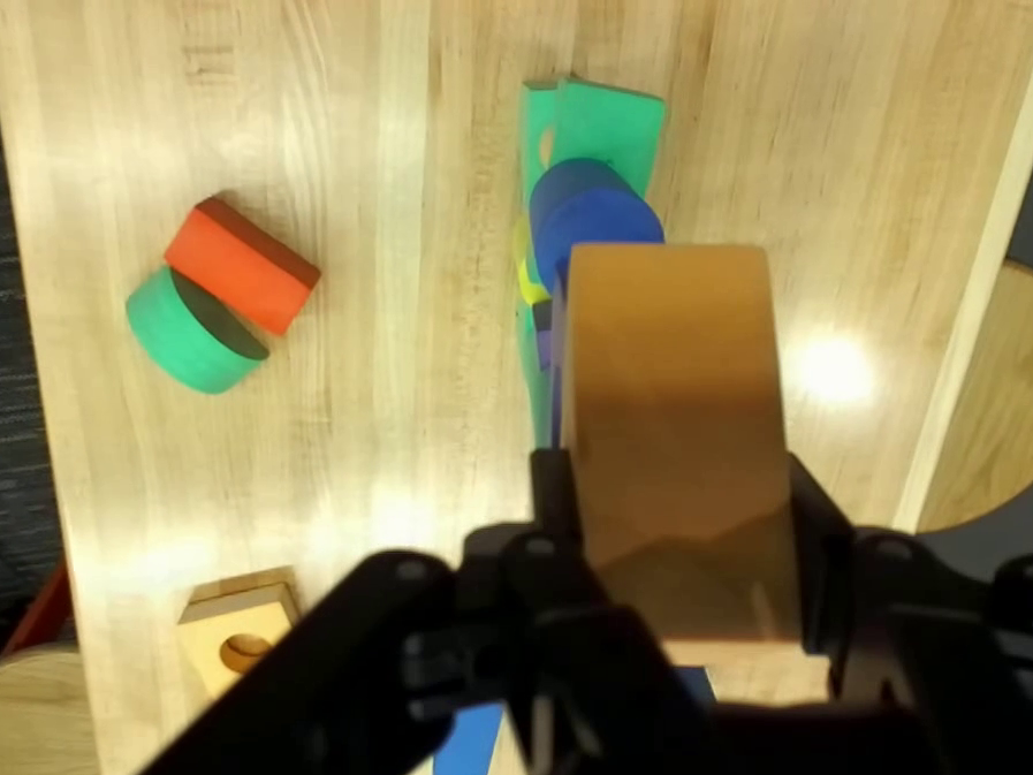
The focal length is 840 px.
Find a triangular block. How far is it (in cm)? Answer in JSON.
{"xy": [673, 369], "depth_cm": 15.8}
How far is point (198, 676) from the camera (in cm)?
62.8
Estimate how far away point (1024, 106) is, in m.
0.497
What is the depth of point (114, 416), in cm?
54.1
